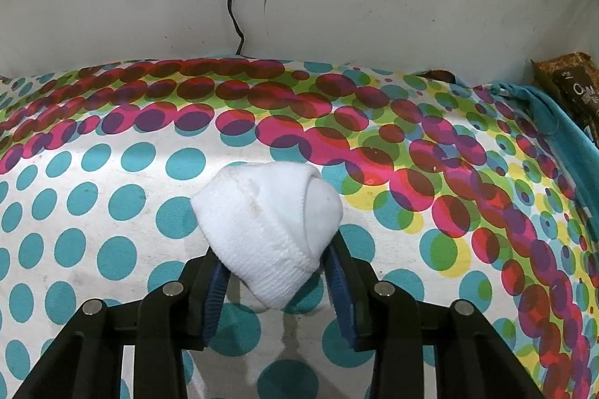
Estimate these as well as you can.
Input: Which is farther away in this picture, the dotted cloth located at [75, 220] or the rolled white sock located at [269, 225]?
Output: the dotted cloth
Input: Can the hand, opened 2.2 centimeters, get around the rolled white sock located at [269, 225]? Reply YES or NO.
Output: NO
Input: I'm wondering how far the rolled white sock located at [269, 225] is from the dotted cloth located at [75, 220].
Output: 4.9 inches
